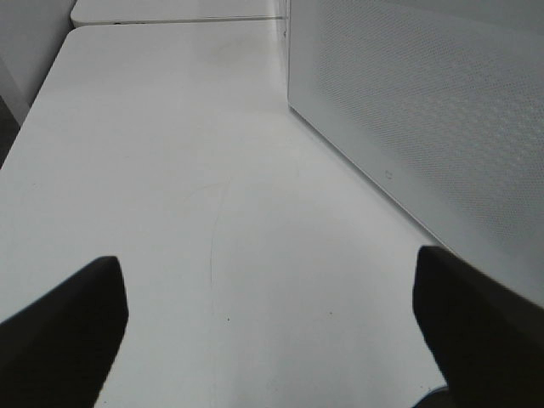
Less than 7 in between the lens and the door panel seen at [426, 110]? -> no
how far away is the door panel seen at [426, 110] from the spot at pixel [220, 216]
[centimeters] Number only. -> 22.3
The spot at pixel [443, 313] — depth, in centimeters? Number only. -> 10.6
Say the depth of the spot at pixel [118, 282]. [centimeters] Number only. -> 11.7
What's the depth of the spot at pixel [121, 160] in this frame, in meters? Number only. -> 0.497
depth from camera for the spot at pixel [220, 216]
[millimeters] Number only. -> 438
